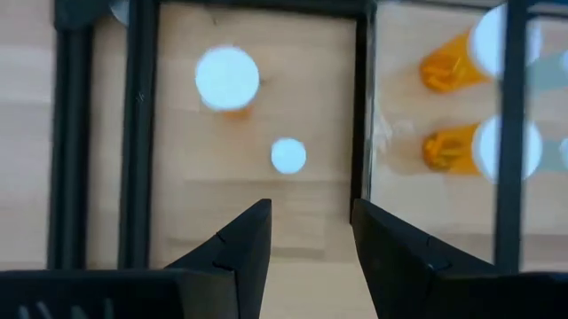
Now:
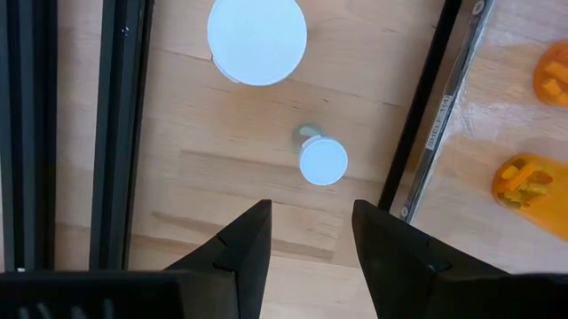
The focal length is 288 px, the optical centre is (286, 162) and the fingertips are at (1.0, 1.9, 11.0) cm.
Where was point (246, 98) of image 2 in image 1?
[230, 133]
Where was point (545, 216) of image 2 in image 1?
[468, 172]
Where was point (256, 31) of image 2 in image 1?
[226, 75]
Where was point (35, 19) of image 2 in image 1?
[80, 104]
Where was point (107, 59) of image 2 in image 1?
[128, 118]
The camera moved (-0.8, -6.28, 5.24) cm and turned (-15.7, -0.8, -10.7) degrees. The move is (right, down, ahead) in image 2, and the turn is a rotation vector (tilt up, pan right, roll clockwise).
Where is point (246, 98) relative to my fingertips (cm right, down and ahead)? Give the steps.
Same point in image 1: (230, 133)
Lens distortion: small
With the camera's turn undone = (230, 133) rotated by (15.7, 0.8, 10.7) degrees = (245, 39)
Parallax in y = 39 - 98 = -59 px
Pixels from centre = 39 - 162 = -123 px
Depth = (focal length * move down - pixels from centre * move ahead) / parallax = (288 * (-6.28) - (-123) * 5.24) / (-59) = (-1808.64 - (-644.52)) / (-59) = -1164.12 / (-59) = 19.7 cm
Right of the camera = (x - centre x) * depth / focal length = (246 - 286) * 19.7 / 288 = -2.7 cm
Down from the camera = (y - centre y) * depth / focal length = (98 - 162) * 19.7 / 288 = -4.4 cm
Offset = (right, down, depth) - fingertips = (-2.7, -4.4, 19.7) - (1.0, 1.9, 11.0) = (-3.7, -6.3, 8.7) cm
If I closed now, would that point be between the fingertips? no
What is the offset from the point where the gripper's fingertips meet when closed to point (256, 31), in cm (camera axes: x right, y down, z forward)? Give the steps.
Same point in image 1: (226, 75)
Lens distortion: small
With the camera's turn undone = (226, 75) rotated by (15.7, 0.8, 10.7) degrees = (250, -32)
Parallax in y = -32 - 31 = -63 px
Pixels from centre = -32 - 162 = -194 px
Depth = (focal length * move down - pixels from centre * move ahead) / parallax = (288 * (-6.28) - (-194) * 5.24) / (-63) = (-1808.64 - (-1016.56)) / (-63) = -792.08 / (-63) = 12.6 cm
Right of the camera = (x - centre x) * depth / focal length = (256 - 286) * 12.6 / 288 = -1.3 cm
Down from the camera = (y - centre y) * depth / focal length = (31 - 162) * 12.6 / 288 = -5.7 cm
Offset = (right, down, depth) - fingertips = (-1.3, -5.7, 12.6) - (1.0, 1.9, 11.0) = (-2.3, -7.6, 1.6) cm
If I closed now, would that point be between the fingertips? no
